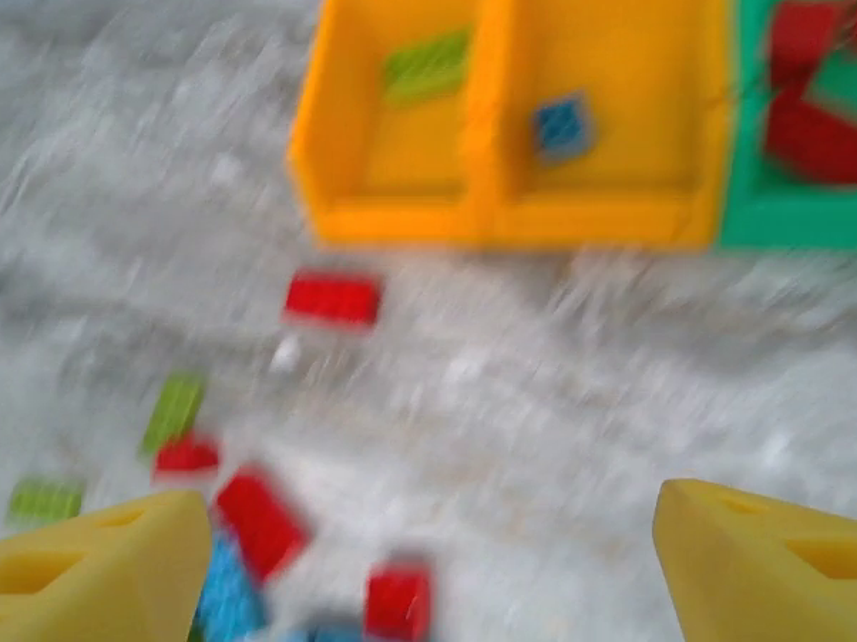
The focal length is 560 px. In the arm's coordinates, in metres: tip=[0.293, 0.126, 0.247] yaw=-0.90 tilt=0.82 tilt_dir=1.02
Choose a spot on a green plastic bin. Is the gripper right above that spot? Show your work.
Green plastic bin: pixel (765, 222)
Where the gripper would land: (580, 490)
Error right in the image ≈ 0.105 m
Error up in the image ≈ 0.123 m
Image right, in the arm's axes = (cos(yaw), sin(yaw)) = (cos(-0.90), sin(-0.90)) = (0.622, -0.783)
Image up, in the arm's axes = (-sin(yaw), cos(yaw)) = (0.783, 0.622)
Move = error right × image right + error up × image up = 0.105 × (0.622, -0.783) + 0.123 × (0.783, 0.622) = (0.162, -0.006) m
Target = tip + move = (0.293, 0.126) + (0.162, -0.006) = (0.455, 0.120) m
Distance to move = √(0.162² + (-0.006)²) = 0.162 m
Lined up (within 0.02 m)? 0.162 ≥ 0.02, so no
